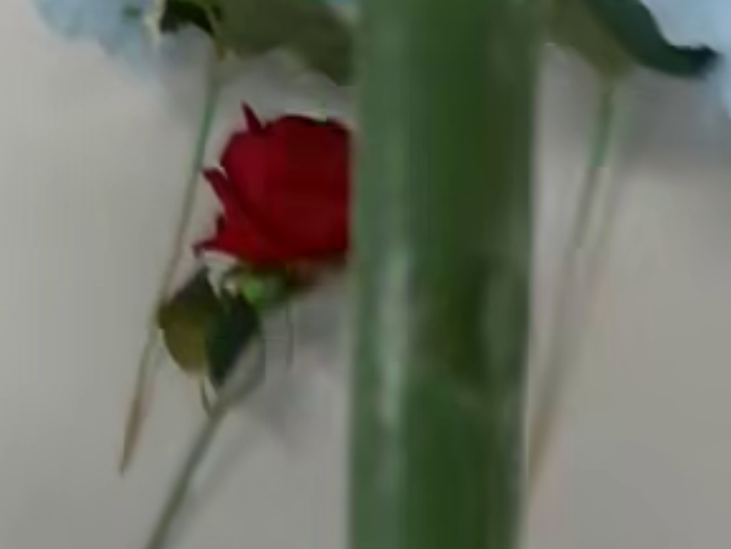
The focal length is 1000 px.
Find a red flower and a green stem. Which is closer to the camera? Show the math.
Red flower: at (292, 188), depth ≈ 40.5 cm
Green stem: at (140, 403), depth ≈ 50.8 cm
Depths: 40.5 < 50.8
Answer: red flower
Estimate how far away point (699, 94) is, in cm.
39.6
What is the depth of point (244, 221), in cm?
41.1
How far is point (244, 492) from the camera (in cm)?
47.5
